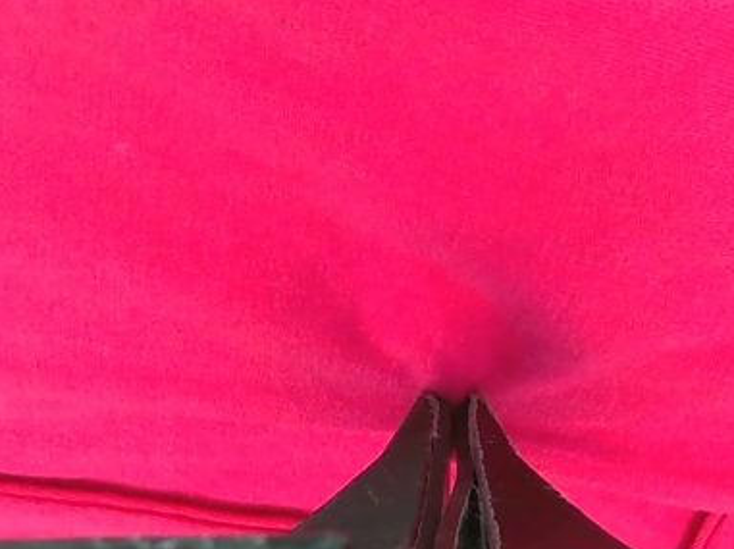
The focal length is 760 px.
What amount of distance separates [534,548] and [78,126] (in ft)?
0.302

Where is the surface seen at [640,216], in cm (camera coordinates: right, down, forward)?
(4.5, -1.0, 12.1)

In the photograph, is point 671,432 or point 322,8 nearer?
point 322,8

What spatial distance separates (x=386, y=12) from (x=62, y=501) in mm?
124

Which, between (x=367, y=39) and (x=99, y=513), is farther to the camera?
(x=99, y=513)

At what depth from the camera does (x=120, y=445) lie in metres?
0.159

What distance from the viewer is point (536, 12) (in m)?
0.106

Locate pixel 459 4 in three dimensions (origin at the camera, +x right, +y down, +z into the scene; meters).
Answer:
(0.013, -0.037, 0.107)

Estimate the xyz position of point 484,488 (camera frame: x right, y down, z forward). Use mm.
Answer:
(15, 27, 92)

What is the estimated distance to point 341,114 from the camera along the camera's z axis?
0.117m

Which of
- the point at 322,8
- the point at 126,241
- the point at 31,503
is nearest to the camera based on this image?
the point at 322,8

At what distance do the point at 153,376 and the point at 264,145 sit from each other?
5.3 centimetres

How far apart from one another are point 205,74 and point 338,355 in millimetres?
55

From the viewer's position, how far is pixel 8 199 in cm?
13.0

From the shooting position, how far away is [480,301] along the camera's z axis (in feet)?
0.439

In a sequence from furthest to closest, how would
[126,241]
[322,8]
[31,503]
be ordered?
[31,503] > [126,241] > [322,8]

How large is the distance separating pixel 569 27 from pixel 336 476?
0.101m

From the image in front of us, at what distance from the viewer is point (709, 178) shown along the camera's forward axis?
4.59 inches

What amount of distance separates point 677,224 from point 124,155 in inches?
3.52

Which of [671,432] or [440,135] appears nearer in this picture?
[440,135]

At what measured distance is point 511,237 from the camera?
0.126 meters

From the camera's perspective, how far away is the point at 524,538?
0.247ft

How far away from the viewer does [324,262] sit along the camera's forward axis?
133 millimetres
